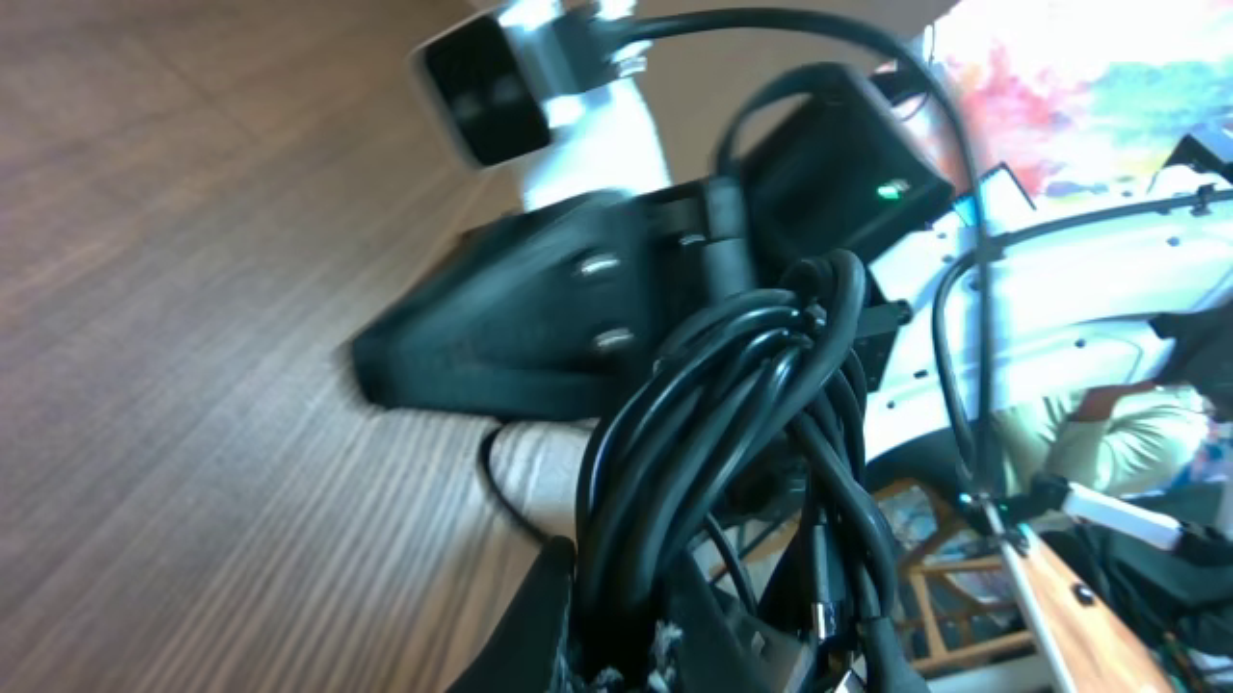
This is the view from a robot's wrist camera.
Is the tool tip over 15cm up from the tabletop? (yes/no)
Yes.
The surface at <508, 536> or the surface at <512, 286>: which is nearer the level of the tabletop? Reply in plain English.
It's the surface at <508, 536>.
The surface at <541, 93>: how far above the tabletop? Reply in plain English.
It's 23.3cm up.
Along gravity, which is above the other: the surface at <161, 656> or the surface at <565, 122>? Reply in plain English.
The surface at <565, 122> is higher.
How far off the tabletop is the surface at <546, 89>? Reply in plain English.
It's 23.5cm up.
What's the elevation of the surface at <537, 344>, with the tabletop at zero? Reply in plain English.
Its height is 20.9cm.
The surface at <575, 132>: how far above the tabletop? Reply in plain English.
It's 23.1cm up.
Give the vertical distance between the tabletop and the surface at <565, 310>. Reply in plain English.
Its height is 21.6cm.
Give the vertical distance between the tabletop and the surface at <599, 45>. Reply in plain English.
It's 25.1cm up.
